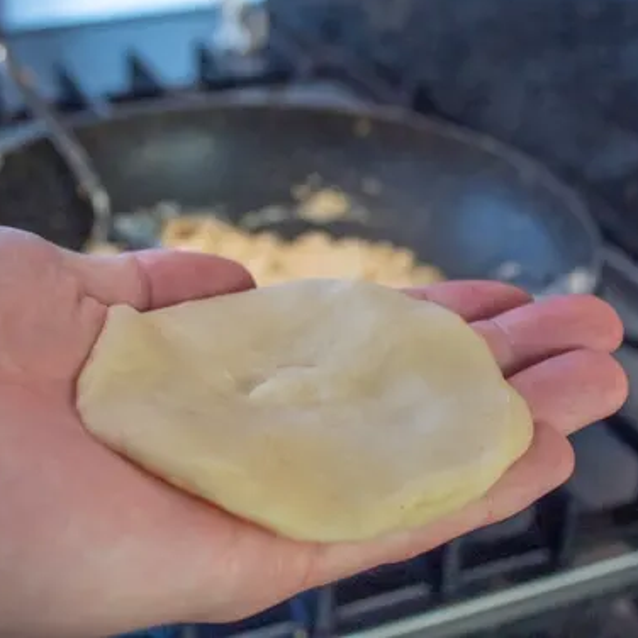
**Depth to the pan rim, please. Reply in plain English.**
34.4 inches from the camera.

**Tell me which of the spot at pixel (128,421) and the spot at pixel (41,162) is more distant from the lens. Reply in plain English.**
The spot at pixel (41,162), I'd say.

**Please tell me the depth of the spot at pixel (82,279) as seen from the camera. Reply in plain English.**
25.3 inches, roughly.

**Give me the range from the camera to the spot at pixel (160,518). Reply in plain English.**
Estimated at 21.9 inches.

